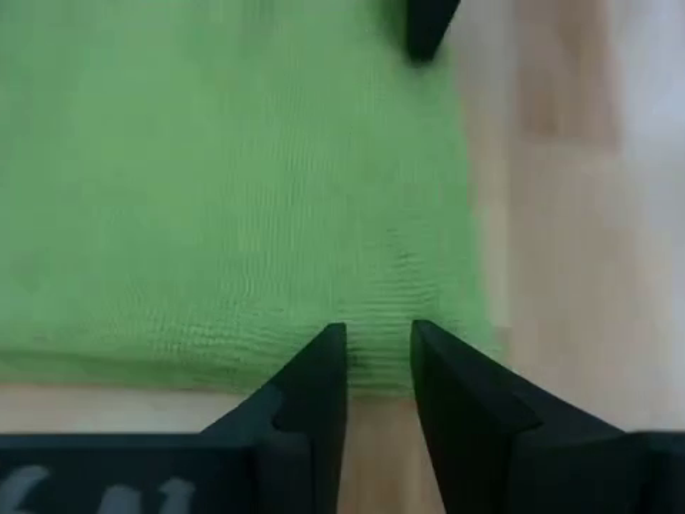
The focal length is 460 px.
Operator: How far away from the viewer does the surface at 120,147 sit? A rough figure will do.
Robot: 14 centimetres
Operator: What's the z-distance of the surface at 179,296 from the camera? A rough figure will do.
Robot: 12 centimetres
Operator: Give an estimate of the distance between the surface at 428,309 and the surface at 511,326. A rough figure will do.
Robot: 3 centimetres
Operator: Tell me how far into the scene the surface at 160,316 sits, measured from the camera. A rough figure will do.
Robot: 12 centimetres
Operator: Are the camera and the surface at 511,326 separated by more than 10 centimetres? (yes/no)
Robot: Yes
Operator: Which is closer: the surface at 443,377, the surface at 428,309?
Robot: The surface at 443,377
Operator: The surface at 216,110 closer than 6.3 centimetres to the lens? (yes/no)
Robot: No
Operator: Tell me the distance between the surface at 216,110 and the surface at 160,316. A rough figure will do.
Robot: 7 centimetres
